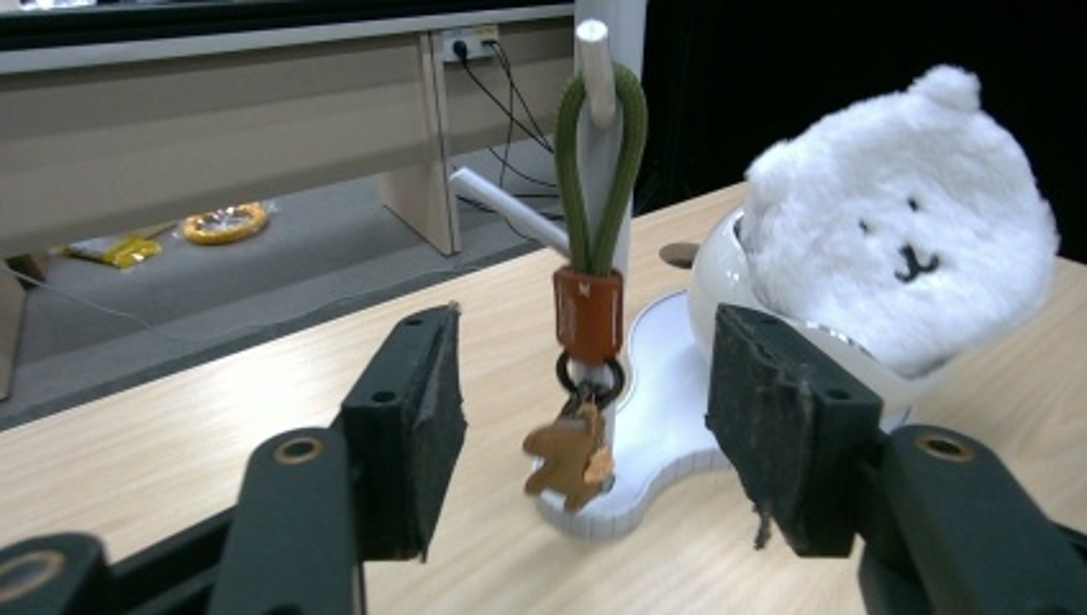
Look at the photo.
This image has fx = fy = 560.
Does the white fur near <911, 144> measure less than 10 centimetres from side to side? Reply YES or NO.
NO
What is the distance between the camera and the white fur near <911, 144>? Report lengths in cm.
25.4 centimetres, roughly.
